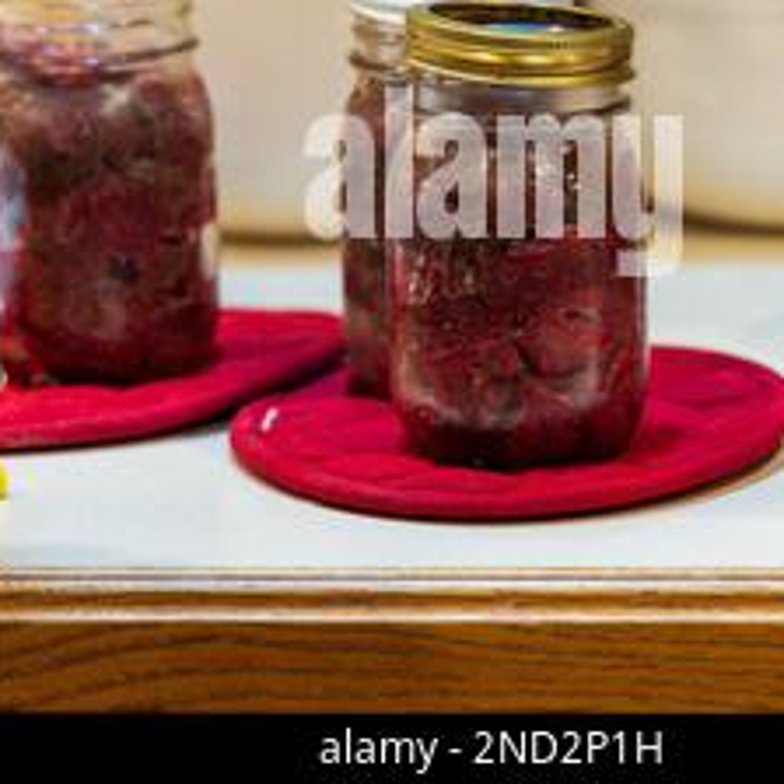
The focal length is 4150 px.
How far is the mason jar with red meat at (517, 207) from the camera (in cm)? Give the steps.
Endpoints: (517, 2), (517, 468)
Physical span ≈ 14.5 cm
Apparent span = 468 - 2 = 466 px
Distance = focal length · physical span / apparent span = 4150 · 14.5 / 466 = 129.1 cm
